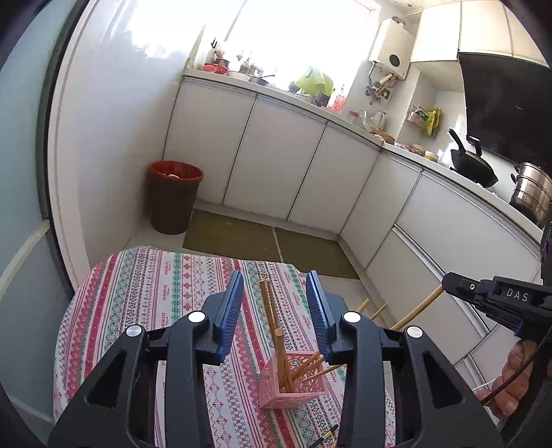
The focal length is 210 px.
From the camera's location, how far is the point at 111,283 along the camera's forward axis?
332 mm

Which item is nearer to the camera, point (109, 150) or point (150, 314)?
point (150, 314)

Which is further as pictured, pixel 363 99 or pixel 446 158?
pixel 363 99

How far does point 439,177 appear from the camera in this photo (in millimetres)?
729

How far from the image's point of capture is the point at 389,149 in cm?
105.9

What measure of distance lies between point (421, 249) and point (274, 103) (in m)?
0.987

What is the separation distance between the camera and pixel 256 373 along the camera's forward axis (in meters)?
0.309

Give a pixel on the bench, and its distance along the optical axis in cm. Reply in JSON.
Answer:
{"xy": [173, 293], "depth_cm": 39.0}

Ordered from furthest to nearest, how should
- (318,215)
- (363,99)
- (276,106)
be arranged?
(363,99) > (318,215) > (276,106)

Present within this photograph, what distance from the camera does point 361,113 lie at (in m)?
1.455

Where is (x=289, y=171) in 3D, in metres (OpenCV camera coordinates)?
(0.074, -0.297, 1.158)

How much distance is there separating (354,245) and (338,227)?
0.635 feet

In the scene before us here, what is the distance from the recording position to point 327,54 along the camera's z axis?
50.30 inches

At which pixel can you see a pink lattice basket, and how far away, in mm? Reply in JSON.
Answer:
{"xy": [292, 383], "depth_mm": 254}

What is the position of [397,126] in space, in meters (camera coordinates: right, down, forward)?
(0.960, -0.776, 1.348)

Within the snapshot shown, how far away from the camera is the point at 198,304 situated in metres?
0.395

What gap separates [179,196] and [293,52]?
1421 mm

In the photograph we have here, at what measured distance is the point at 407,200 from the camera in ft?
2.984

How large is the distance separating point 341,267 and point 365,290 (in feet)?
0.689
